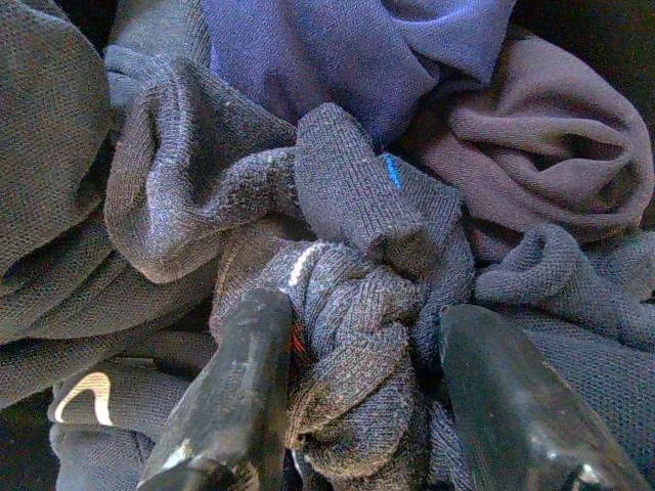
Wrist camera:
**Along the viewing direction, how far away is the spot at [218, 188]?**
0.102m

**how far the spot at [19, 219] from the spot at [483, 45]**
0.115m

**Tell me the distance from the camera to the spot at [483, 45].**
0.105m

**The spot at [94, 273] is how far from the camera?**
0.109m

